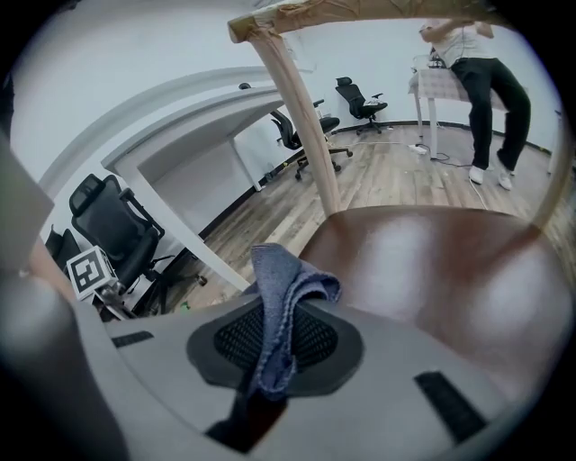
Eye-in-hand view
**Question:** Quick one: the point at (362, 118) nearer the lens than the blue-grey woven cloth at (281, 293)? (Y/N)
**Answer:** N

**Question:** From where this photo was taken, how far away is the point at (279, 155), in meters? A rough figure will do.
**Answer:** approximately 1.81 m

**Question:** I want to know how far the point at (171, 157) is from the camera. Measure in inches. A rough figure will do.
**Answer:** approximately 19 in

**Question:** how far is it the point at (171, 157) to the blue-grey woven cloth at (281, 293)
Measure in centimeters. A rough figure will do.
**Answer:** approximately 76 cm

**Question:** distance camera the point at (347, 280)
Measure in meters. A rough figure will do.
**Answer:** approximately 0.11 m

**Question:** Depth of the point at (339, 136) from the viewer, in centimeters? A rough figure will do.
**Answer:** approximately 221 cm

